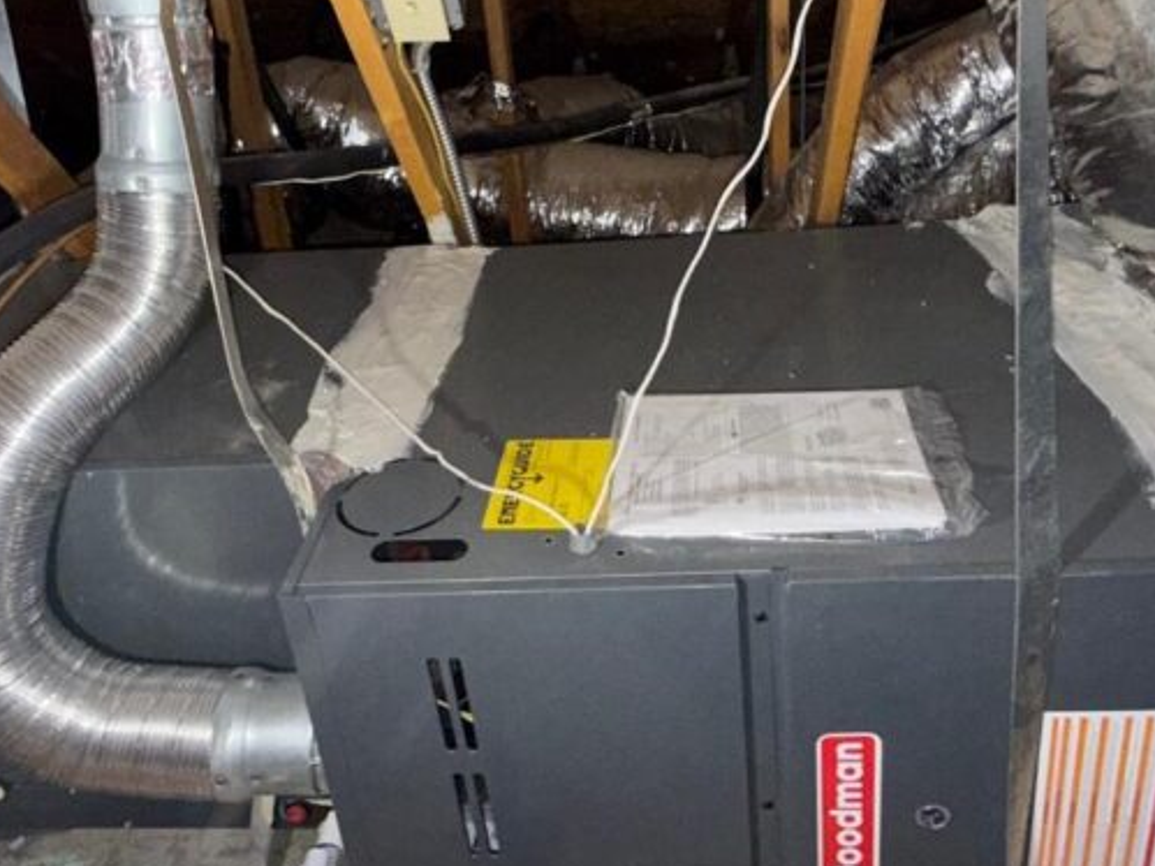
Estimate depth: the plastic-wrapped document at [785, 466].
(1) 37.7 cm
(2) 23.0 cm
(3) 61.6 cm
(4) 100.8 cm
4
What size is the plastic-wrapped document at [785, 466] along its longest edge?
(1) 25.7 cm
(2) 52.1 cm
1
